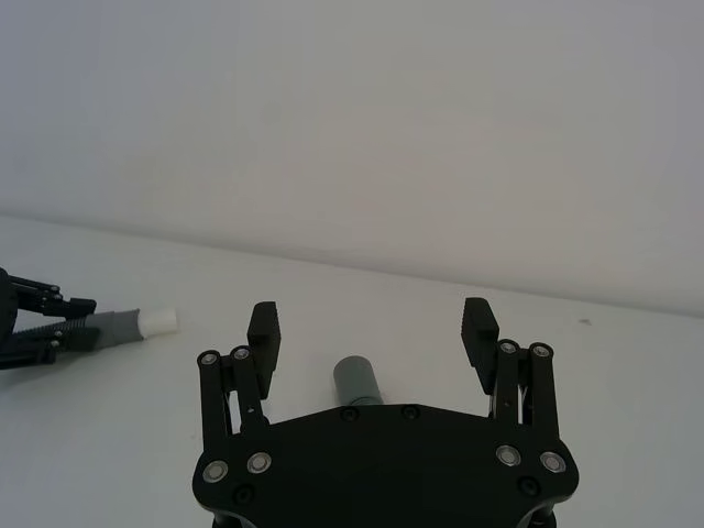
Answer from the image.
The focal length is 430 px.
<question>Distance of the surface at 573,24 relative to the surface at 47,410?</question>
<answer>~45.3 centimetres.</answer>
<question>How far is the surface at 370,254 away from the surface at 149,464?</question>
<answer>~26.4 centimetres.</answer>
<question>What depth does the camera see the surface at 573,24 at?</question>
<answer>~30.0 centimetres.</answer>
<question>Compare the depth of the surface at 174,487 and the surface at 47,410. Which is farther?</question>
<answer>The surface at 47,410.</answer>
